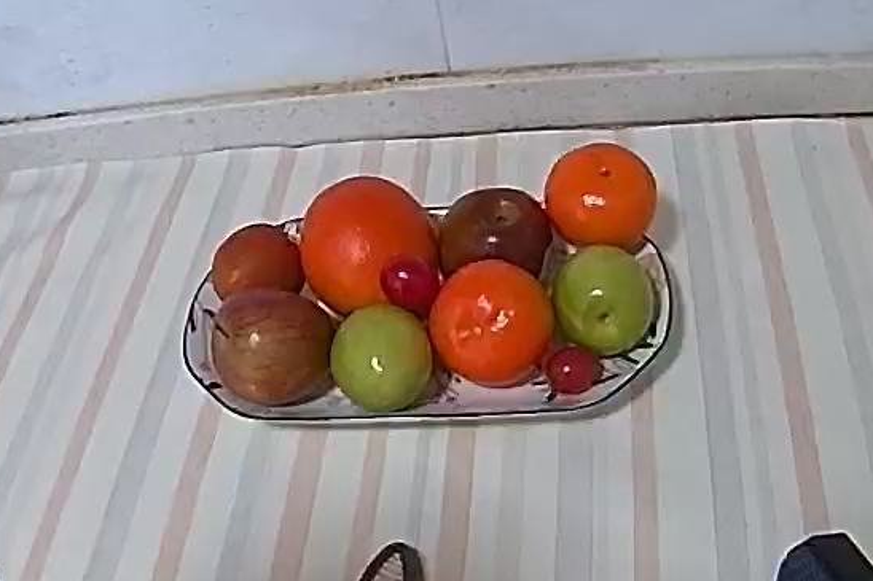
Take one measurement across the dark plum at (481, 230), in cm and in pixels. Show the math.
Actual size ≈ 6.2 cm
Endpoints: (438, 228), (551, 234)
Size in the image = √((551 - 438)² + (234 - 228)²) = 113 px
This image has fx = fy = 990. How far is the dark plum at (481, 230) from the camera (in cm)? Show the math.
Distance = focal length × actual size / size in the image = 990 × 6.2 / 113 = 54.3 cm
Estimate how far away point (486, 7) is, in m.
0.635
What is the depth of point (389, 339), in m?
0.496
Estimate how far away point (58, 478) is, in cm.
53.8
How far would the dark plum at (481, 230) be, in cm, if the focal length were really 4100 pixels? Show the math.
Distance = focal length × actual size / size in the image = 4100 × 6.2 / 113 = 225.0 cm
